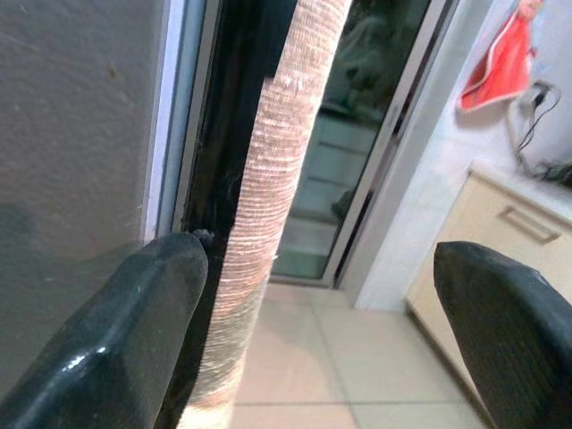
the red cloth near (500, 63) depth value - 40.2 in.
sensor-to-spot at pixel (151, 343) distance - 2.7 in.
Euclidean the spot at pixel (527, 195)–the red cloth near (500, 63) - 15.1 in.
